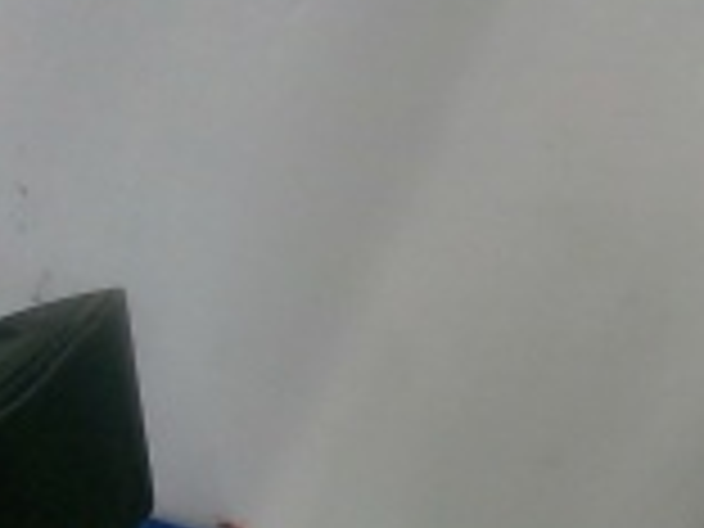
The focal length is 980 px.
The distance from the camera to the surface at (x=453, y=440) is 30.4 centimetres.
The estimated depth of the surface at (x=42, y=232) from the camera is 29.3 centimetres.
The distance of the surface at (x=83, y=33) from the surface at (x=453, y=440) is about 15.7 centimetres.
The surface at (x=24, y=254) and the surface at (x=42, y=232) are 0.9 centimetres apart.
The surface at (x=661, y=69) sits 26.7 centimetres from the camera.
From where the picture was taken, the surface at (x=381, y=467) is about 30.8 centimetres away.
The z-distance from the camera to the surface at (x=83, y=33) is 27.6 centimetres.
